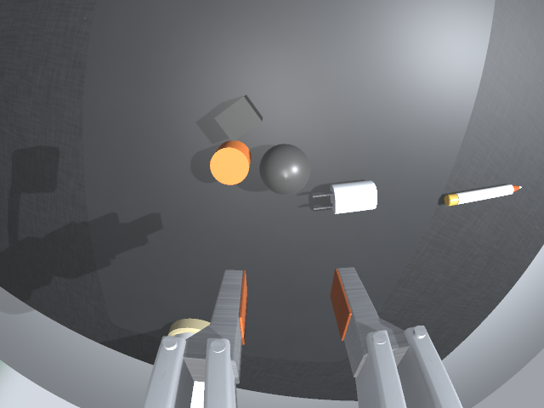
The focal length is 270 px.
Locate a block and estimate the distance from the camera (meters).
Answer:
(239,118), 0.205 meters

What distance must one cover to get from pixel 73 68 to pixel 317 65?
0.778ft

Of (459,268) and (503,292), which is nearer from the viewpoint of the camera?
(459,268)

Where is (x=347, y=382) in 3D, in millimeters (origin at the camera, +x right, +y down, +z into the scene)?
(146, 346, 436)

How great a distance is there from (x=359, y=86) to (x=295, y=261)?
19.1 centimetres

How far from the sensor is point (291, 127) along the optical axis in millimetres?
232

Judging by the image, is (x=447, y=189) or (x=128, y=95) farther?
(x=447, y=189)

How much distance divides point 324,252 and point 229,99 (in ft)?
0.603

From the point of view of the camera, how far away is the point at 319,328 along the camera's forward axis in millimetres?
350

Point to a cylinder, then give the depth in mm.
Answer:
(230,162), 218 mm

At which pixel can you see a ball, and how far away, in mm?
(285, 169), 205 mm

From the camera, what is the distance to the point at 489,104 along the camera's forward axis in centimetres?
21.4

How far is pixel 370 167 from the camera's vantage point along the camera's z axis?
0.248 metres

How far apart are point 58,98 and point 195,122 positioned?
162 mm

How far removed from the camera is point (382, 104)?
0.725 ft

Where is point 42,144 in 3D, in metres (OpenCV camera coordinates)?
(-0.264, -0.069, 0.230)

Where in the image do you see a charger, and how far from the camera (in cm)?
[349, 197], 23.5 cm

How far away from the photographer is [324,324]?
34.6cm

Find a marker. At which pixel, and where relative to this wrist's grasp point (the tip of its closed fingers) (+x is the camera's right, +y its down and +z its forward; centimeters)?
(479, 195), offset (22.9, -4.4, 13.6)

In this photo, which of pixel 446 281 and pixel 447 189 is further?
pixel 446 281

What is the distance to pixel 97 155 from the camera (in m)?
0.239

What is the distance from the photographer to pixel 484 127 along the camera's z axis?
225mm
